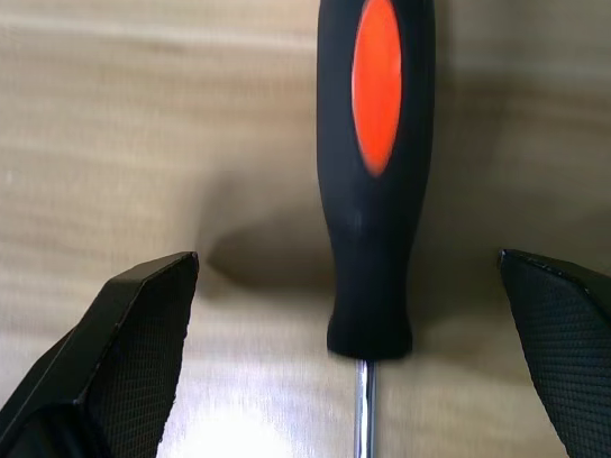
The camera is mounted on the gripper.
I want to know how far the surface at (530, 155) is from the camera.
(A) 10.2 centimeters
(B) 6.3 centimeters
(C) 3.9 centimeters
A
Which is the far one, the surface at (354, 147) or the surface at (8, 133)?
(A) the surface at (8, 133)
(B) the surface at (354, 147)
A
How far is the surface at (261, 156) from me, looking through this camera?
(A) 23.1 centimeters
(B) 10.7 centimeters
B
What's the distance to the surface at (284, 179) from the camera position?
(A) 10.7 centimeters
(B) 5.6 centimeters
A
Compute the norm of the vector from the surface at (8, 133) to the surface at (289, 226).
(A) 14.3 centimeters
(B) 4.1 centimeters
(C) 7.7 centimeters
C
Estimate how far from the lens the surface at (289, 226) is.
(A) 10.8 centimeters
(B) 6.2 centimeters
A
Is the surface at (263, 289) less than 5 centimeters from the camera?
(A) Yes
(B) No
B
